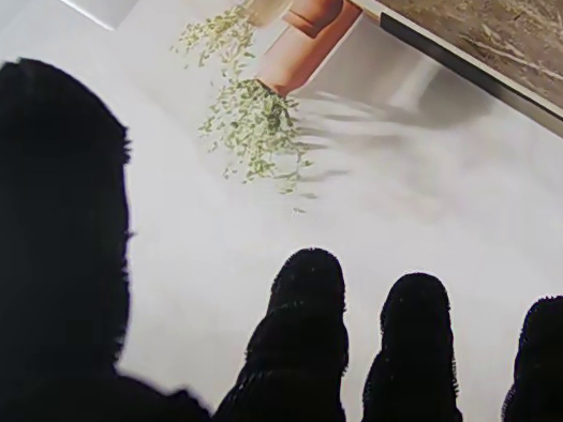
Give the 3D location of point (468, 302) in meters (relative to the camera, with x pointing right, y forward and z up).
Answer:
(0.202, 0.617, -0.098)

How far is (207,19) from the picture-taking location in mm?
847

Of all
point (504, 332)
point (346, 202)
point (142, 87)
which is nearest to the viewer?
point (504, 332)

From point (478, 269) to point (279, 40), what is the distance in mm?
404

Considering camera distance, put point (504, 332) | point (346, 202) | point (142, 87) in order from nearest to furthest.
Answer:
point (504, 332) < point (346, 202) < point (142, 87)

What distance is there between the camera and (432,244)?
0.65 meters

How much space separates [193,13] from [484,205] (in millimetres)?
506

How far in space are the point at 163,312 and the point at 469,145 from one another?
43.2cm

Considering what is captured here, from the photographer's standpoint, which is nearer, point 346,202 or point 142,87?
point 346,202

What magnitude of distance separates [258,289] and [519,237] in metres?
0.31

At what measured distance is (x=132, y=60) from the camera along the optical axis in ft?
2.91

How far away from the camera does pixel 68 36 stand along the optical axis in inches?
37.26

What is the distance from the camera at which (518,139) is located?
0.62m

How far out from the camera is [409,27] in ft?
2.01

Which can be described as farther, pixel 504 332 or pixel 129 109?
pixel 129 109

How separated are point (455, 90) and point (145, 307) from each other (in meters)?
0.47

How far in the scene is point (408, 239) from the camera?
2.173 ft

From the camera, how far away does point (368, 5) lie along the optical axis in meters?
0.65

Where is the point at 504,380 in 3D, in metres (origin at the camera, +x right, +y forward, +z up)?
(0.228, 0.585, -0.173)

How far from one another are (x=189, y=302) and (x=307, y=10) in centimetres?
41.1

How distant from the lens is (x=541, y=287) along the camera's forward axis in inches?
23.01

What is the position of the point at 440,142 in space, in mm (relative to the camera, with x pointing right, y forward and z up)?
(188, 665, 80)
